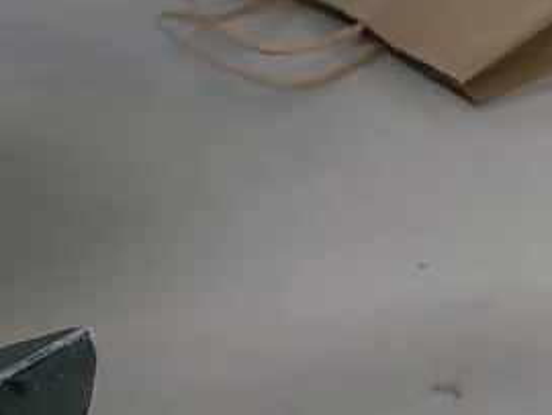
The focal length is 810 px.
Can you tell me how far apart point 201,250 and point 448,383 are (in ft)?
0.296

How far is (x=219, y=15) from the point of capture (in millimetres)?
384

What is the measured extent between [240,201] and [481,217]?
83 millimetres

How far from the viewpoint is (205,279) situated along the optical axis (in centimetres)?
25.2

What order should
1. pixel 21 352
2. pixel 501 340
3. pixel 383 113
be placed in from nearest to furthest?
pixel 21 352 < pixel 501 340 < pixel 383 113

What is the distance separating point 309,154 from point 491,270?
8.4 cm

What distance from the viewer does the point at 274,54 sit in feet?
1.171

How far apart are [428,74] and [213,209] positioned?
12.5 cm

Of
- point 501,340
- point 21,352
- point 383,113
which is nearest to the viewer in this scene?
point 21,352

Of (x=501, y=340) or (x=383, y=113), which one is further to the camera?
(x=383, y=113)

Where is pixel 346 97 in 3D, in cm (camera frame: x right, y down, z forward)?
(2.9, -4.5, 33.3)

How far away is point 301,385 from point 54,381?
0.141 m

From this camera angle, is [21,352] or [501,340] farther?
[501,340]

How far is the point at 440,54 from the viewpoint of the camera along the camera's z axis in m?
0.341

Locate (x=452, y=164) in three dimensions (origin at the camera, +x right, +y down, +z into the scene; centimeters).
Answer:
(6.6, -1.6, 29.9)

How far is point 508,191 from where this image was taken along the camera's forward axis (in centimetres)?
28.7

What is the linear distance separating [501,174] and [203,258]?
11.5 centimetres

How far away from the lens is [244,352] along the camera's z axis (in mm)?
228

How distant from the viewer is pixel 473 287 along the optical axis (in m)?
0.249

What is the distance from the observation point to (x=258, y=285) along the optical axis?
0.819ft

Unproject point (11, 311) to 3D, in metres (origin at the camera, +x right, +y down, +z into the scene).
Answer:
(-0.078, 0.031, 0.242)

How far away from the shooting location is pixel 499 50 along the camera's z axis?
33.0cm
